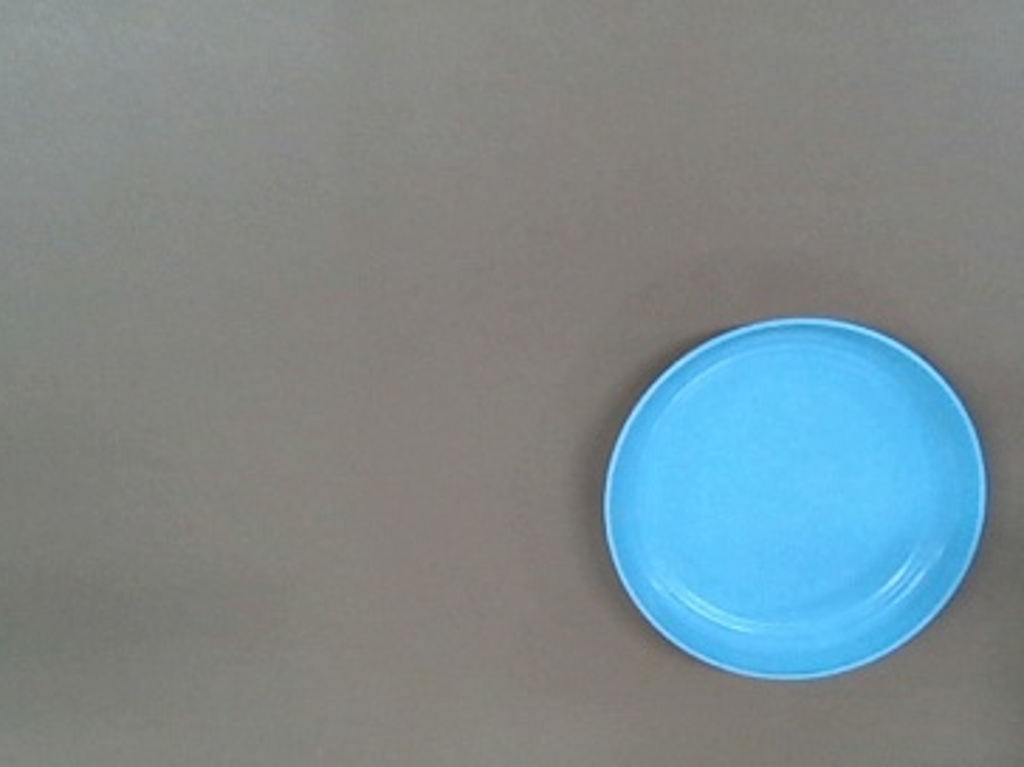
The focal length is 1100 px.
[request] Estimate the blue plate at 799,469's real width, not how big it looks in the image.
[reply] Roughly 20.0 centimetres.
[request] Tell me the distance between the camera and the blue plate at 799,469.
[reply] Roughly 58.3 centimetres.
